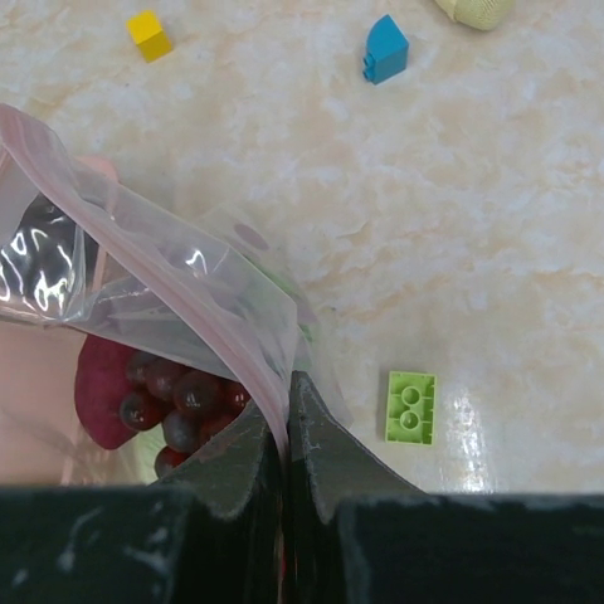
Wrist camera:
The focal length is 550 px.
If the gripper moved sideways into the blue block at pixel (389, 44), which side of the gripper, right or left, would trail behind the contact, as the camera sees it?
A) right
B) left
B)
If the centre marker had to be moved to sit on the green block at pixel (410, 386), should the marker go left or right?
A) right
B) left
A)
Looking through the wrist camera, on which side of the gripper would you find the blue block at pixel (389, 44): left or right?
A) right
B) left
A)
Facing the lens head-on, would the green block at pixel (410, 386) be off to your left or right?
A) left
B) right
A)
